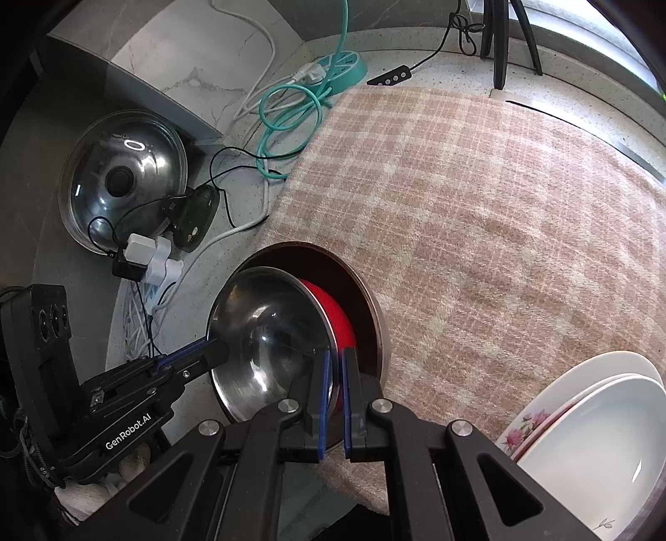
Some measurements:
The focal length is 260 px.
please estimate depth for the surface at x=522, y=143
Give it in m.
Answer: 0.16 meters
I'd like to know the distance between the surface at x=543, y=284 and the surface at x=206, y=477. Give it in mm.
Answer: 220 millimeters
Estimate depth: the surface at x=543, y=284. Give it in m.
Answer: 0.15 meters
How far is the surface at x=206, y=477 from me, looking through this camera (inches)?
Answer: 2 inches
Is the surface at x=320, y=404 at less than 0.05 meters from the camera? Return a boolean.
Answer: false
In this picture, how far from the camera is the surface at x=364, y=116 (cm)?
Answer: 25 centimeters
